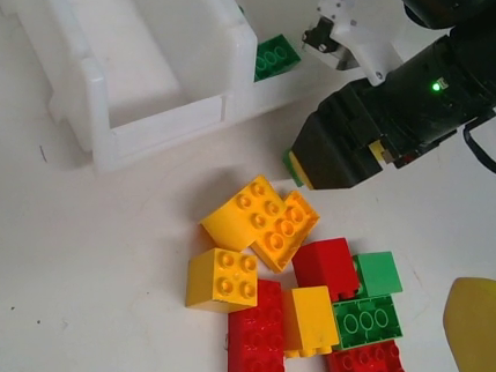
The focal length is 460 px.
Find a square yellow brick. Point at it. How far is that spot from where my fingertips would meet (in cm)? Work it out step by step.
Where the fingertips would meet: pixel (217, 303), depth ~ 9.4 cm
Square yellow brick: pixel (238, 222), depth ~ 30.0 cm
Ahead = object depth - fingertip depth = 30.0 - 9.4 = 20.6 cm
Right of the fingertips ~ 1.7 cm
Down from the fingertips ~ 2.3 cm
Distance = sqrt(ahead**2 + right**2 + down**2) = sqrt(20.6**2 + 1.7**2 + 2.3**2) = 20.8 cm
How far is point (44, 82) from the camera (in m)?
0.317
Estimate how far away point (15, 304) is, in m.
0.252
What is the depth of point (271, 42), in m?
0.407
